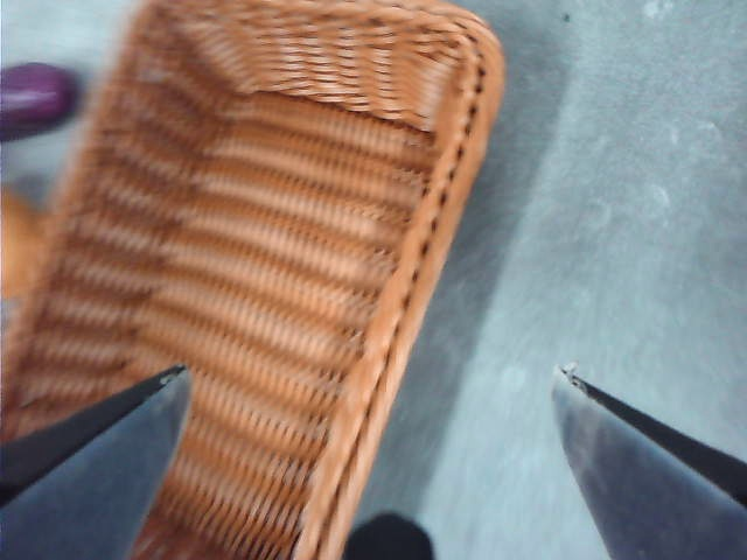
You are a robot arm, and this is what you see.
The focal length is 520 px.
fingertips to the basket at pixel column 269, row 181 under 50cm? yes
fingertips to the purple eggplant under 10cm? no
